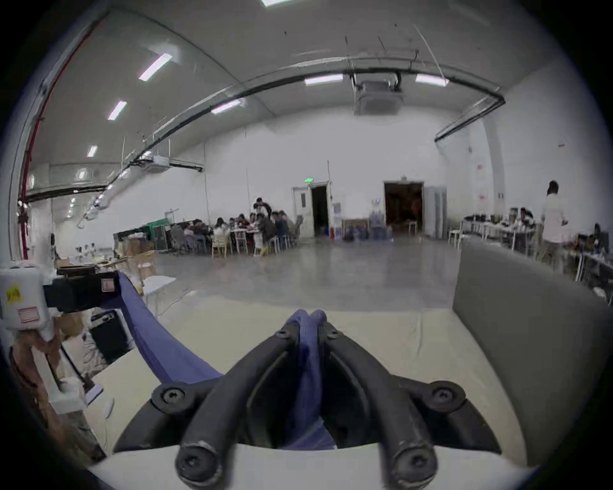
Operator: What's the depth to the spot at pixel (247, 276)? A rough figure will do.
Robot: 344 centimeters
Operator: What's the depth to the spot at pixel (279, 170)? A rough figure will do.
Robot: 685 centimeters
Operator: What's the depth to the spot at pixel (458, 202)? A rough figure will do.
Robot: 549 centimeters
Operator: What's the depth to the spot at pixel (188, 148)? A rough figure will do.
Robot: 742 centimeters
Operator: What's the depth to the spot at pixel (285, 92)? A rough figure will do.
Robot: 472 centimeters
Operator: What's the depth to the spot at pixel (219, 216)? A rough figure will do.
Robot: 786 centimeters
